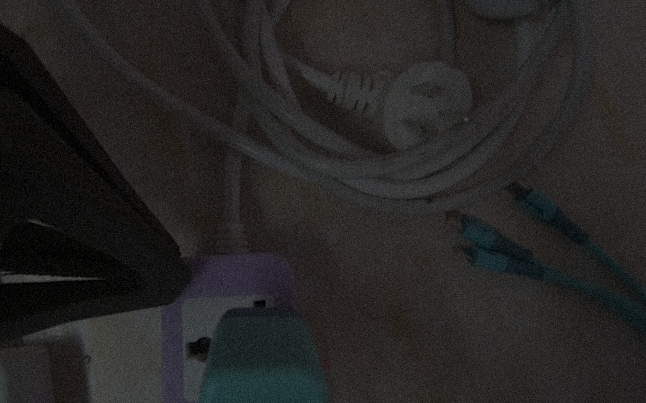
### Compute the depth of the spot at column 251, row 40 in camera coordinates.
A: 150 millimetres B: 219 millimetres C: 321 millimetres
A

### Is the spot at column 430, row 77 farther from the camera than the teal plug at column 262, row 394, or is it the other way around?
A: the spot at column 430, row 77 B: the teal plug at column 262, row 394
A

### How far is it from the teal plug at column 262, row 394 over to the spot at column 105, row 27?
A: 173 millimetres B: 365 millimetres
A

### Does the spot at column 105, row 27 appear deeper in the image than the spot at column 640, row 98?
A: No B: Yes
A

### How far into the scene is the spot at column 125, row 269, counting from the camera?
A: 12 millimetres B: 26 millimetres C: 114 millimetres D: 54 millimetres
C

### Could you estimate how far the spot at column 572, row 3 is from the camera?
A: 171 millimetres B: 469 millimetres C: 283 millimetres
A

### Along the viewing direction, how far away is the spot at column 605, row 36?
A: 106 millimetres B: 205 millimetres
B

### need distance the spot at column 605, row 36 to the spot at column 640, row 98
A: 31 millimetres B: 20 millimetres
A

